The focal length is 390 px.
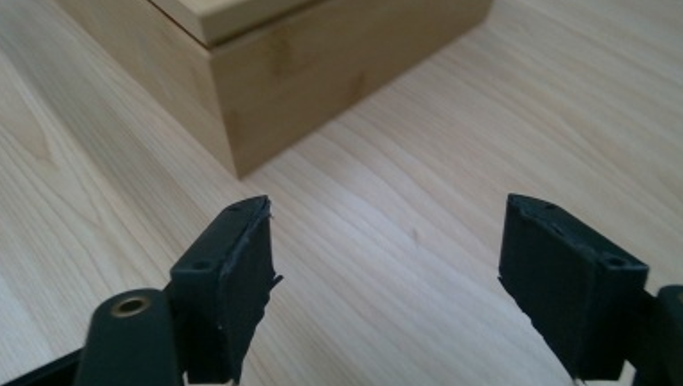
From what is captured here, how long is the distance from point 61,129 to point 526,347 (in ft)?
0.814

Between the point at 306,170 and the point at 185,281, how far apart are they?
141 mm

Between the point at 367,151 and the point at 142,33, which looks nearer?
the point at 142,33

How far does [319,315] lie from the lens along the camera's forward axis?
16.2 cm

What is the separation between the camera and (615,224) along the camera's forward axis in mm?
196

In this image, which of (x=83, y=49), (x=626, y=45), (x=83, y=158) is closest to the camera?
(x=83, y=158)

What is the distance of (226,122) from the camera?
163mm

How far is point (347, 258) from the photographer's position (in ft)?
0.580

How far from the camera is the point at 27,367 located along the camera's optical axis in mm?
144

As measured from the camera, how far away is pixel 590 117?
0.791 ft

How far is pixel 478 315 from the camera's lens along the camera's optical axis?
0.166 m

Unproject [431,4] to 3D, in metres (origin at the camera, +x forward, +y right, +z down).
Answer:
(0.220, 0.052, -0.108)

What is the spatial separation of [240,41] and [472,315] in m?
0.144

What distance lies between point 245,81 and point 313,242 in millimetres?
76

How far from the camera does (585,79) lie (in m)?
0.261

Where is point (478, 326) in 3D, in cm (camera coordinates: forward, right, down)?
(16.3, 5.8, 5.7)

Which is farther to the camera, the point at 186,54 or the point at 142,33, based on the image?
the point at 142,33

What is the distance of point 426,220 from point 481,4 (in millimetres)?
175

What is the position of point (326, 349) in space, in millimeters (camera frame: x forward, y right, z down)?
(155, -6, 62)

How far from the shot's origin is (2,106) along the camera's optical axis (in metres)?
0.212

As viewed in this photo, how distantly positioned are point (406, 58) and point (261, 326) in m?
0.176

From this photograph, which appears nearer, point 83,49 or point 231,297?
point 231,297

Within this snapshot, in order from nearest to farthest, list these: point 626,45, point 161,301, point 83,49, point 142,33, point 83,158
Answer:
point 161,301 → point 142,33 → point 83,158 → point 83,49 → point 626,45
